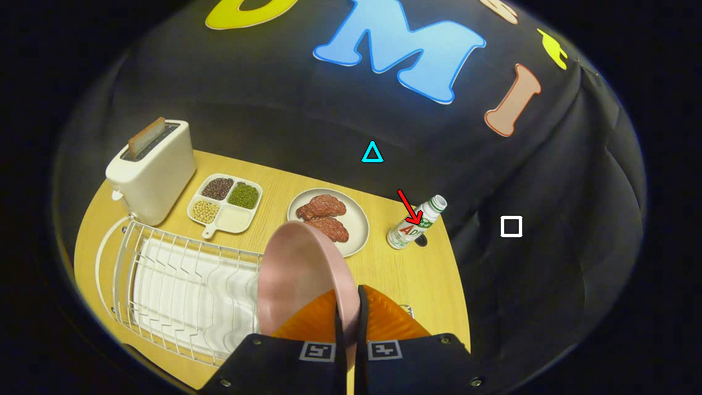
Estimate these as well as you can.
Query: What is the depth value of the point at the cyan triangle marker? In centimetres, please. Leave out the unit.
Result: 53.9
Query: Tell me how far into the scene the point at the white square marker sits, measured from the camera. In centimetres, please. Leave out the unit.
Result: 61.5
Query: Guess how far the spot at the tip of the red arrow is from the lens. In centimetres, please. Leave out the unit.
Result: 42.9
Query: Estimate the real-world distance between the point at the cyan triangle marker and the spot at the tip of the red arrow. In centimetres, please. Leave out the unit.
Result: 25.1
